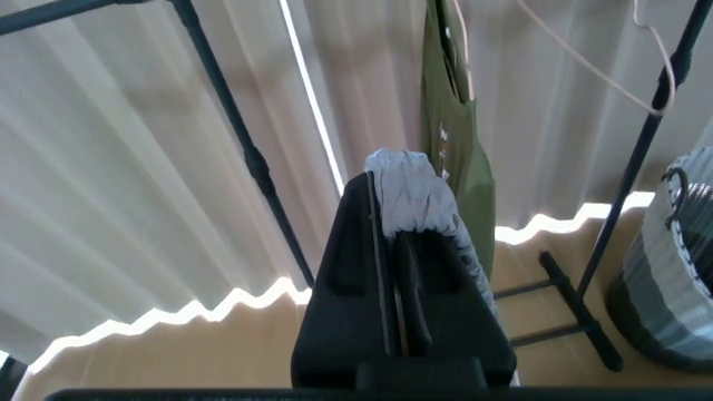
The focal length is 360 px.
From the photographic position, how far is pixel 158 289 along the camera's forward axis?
1.169 metres

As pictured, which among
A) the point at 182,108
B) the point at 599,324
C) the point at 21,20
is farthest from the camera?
the point at 599,324

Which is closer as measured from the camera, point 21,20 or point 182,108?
point 21,20

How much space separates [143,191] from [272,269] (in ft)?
1.469

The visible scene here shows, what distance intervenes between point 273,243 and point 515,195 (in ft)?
2.364

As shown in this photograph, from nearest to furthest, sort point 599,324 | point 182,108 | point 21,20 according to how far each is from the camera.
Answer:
point 21,20
point 182,108
point 599,324

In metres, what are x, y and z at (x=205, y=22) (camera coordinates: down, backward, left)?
(-0.318, -0.642, 0.267)

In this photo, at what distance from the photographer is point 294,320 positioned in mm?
1226

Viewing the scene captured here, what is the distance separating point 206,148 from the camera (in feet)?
2.676

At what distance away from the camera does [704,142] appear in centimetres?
99.2

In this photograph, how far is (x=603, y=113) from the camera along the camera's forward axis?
2.914 ft

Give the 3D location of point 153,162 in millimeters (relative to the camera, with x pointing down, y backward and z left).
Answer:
(-88, -825, 462)

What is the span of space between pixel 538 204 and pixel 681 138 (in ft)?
1.292

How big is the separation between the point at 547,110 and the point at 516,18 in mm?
260

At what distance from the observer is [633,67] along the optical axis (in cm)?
80.7

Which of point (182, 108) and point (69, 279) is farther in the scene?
point (69, 279)

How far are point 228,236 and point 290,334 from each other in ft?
1.341

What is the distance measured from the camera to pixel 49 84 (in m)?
0.678

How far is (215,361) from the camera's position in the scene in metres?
1.190

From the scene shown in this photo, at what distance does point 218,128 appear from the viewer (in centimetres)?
78.2

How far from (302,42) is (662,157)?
104.4 cm

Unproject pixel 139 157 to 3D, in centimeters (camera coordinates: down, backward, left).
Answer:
(-9.7, -81.3, 48.6)

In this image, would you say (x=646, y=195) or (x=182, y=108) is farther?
(x=646, y=195)
